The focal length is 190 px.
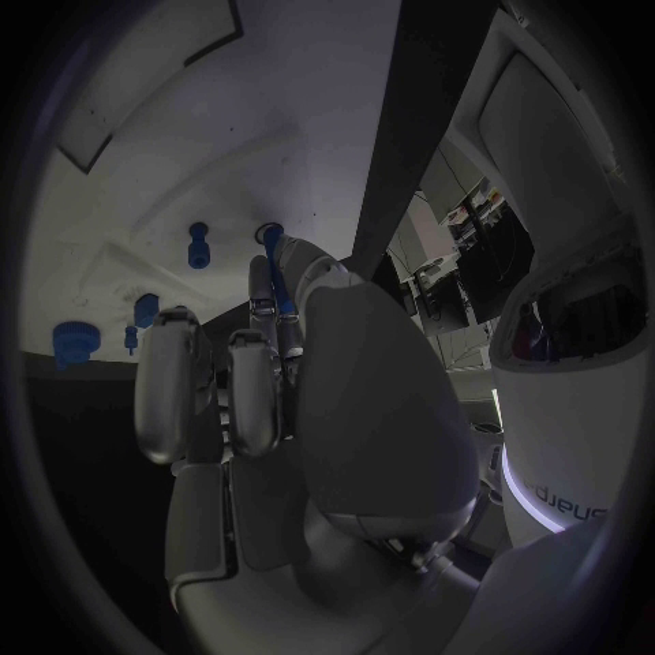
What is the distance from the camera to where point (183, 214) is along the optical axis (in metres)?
0.079

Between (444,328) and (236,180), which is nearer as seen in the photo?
(236,180)

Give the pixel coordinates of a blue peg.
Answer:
(274, 273)

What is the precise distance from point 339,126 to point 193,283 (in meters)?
0.150

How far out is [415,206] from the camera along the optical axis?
1207 mm

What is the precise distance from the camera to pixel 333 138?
0.085 m

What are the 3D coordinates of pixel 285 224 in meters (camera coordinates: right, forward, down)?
(-0.029, 0.129, -0.062)

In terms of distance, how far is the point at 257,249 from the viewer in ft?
0.458

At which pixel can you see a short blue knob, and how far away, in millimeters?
(201, 246), 88 millimeters

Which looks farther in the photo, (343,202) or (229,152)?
(343,202)

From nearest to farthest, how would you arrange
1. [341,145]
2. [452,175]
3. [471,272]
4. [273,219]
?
[341,145] → [273,219] → [452,175] → [471,272]

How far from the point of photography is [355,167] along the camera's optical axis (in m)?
0.111

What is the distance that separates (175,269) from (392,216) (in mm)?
221

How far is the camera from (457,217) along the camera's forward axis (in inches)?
31.58

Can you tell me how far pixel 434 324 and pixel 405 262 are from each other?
49.9cm

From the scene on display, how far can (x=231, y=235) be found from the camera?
11.3 centimetres

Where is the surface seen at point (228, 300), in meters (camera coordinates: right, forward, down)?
(-0.114, 0.202, -0.025)

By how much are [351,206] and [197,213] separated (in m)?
0.122

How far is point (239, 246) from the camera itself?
0.127 metres
